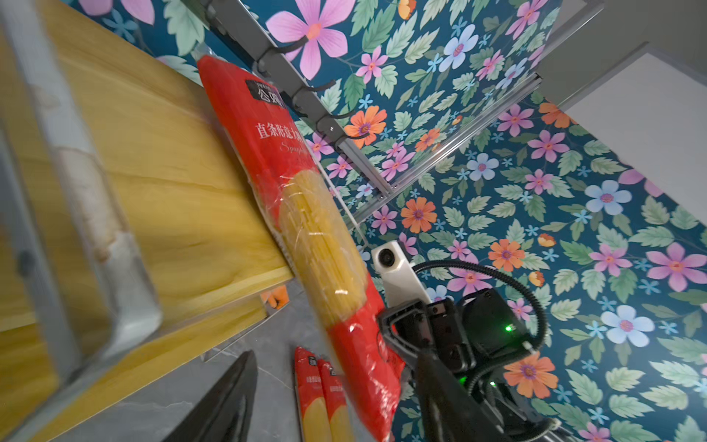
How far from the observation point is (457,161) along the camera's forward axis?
0.834 m

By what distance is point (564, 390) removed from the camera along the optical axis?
0.623m

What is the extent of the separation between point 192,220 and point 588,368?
90.9cm

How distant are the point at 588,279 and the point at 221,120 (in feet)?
2.902

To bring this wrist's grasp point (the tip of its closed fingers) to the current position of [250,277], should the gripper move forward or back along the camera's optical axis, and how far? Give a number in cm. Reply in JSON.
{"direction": "forward", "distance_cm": 5.7}

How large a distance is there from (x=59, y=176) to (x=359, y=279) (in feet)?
0.561

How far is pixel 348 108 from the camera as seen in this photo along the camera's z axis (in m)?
0.516

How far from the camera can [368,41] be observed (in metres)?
0.418

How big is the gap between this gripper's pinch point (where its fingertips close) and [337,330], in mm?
81

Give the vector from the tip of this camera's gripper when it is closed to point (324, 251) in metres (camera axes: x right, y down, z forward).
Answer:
(-0.010, -0.031, 0.090)

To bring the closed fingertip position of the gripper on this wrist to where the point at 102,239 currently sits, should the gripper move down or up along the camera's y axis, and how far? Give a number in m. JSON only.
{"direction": "up", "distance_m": 0.046}

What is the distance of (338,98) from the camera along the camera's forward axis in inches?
18.98

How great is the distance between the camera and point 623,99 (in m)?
0.693

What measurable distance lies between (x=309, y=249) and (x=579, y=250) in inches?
32.07

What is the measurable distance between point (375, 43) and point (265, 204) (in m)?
0.389

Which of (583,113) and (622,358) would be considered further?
(583,113)

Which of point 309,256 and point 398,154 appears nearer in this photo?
point 309,256

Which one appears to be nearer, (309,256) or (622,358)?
(309,256)

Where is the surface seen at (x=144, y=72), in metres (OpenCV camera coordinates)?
(-0.134, -0.098, 0.170)

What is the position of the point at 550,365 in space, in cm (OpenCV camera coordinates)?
(55.3, 34.7, 64.2)

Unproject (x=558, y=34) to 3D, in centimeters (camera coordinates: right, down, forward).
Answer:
(66.6, -53.7, 74.8)

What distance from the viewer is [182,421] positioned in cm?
6.2

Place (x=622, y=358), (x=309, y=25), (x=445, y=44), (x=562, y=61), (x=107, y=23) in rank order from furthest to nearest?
(x=562, y=61) → (x=622, y=358) → (x=445, y=44) → (x=309, y=25) → (x=107, y=23)

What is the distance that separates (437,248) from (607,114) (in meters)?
0.580

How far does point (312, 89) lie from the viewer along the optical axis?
40.3 cm

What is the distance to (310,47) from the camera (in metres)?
0.381

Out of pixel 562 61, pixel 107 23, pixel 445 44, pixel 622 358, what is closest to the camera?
pixel 107 23
